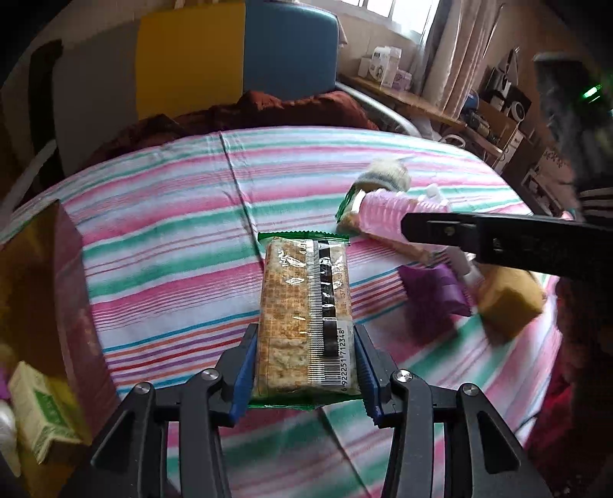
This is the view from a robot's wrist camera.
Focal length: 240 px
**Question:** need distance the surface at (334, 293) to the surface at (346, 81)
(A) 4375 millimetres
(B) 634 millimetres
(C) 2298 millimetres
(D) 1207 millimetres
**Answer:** D

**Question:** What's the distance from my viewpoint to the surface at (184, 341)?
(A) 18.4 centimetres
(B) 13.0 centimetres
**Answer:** B

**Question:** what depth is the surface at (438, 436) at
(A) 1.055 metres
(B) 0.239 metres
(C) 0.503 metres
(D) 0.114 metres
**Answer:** D

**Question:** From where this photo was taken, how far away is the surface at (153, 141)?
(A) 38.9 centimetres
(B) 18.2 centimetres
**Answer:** A

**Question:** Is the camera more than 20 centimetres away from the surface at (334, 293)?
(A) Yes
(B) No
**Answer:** B

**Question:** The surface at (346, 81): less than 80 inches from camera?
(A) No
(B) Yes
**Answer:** B

